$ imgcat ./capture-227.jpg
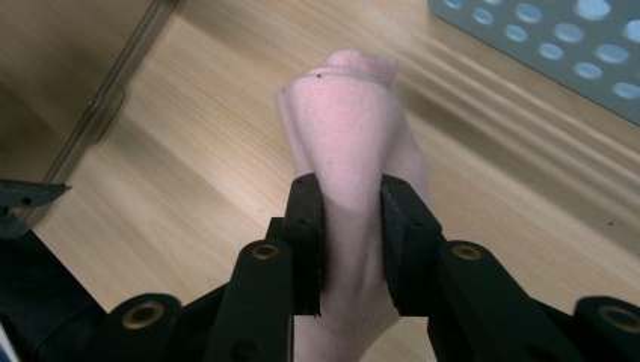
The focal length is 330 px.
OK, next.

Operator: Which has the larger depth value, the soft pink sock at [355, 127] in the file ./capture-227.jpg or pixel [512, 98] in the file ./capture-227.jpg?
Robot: pixel [512, 98] in the file ./capture-227.jpg
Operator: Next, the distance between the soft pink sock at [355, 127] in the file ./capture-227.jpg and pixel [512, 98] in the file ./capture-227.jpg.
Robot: 100 mm
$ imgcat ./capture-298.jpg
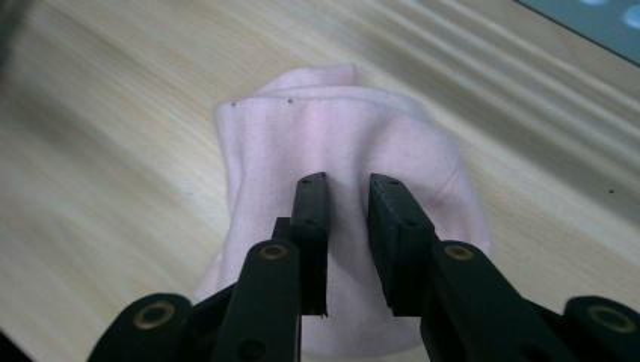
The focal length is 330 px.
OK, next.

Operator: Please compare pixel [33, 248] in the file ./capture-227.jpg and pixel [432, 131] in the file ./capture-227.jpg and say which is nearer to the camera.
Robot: pixel [432, 131] in the file ./capture-227.jpg
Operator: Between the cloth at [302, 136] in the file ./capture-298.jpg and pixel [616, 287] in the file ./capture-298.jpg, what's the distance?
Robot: 121 mm
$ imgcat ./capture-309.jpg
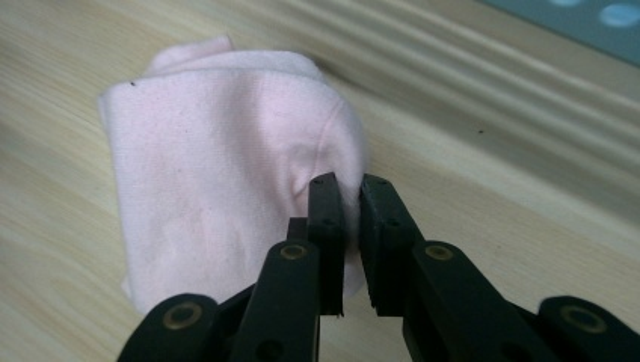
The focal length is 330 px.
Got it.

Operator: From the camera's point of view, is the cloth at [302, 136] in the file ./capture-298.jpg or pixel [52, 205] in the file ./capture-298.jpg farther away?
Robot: pixel [52, 205] in the file ./capture-298.jpg
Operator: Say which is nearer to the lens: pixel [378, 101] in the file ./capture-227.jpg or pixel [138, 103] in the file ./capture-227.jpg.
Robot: pixel [378, 101] in the file ./capture-227.jpg
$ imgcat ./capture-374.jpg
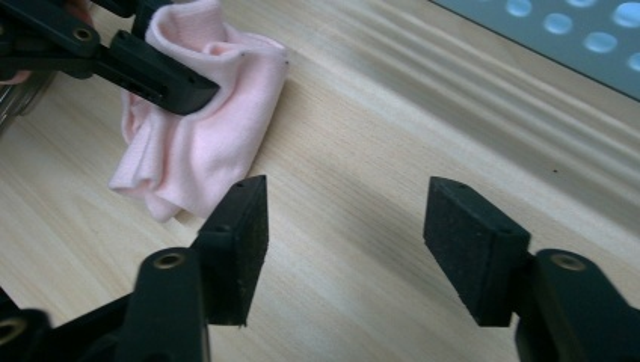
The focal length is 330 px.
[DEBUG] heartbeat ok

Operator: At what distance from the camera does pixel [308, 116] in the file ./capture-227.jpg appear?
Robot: 101 mm
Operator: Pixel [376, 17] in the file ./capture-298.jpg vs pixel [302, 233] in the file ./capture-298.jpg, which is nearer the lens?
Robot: pixel [302, 233] in the file ./capture-298.jpg
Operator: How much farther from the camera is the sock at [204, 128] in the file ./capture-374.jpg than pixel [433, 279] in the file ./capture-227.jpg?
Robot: 74 mm
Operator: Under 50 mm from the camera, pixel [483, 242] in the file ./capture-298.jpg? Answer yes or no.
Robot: no
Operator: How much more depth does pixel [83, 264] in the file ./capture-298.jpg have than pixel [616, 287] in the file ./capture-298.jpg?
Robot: 40 mm
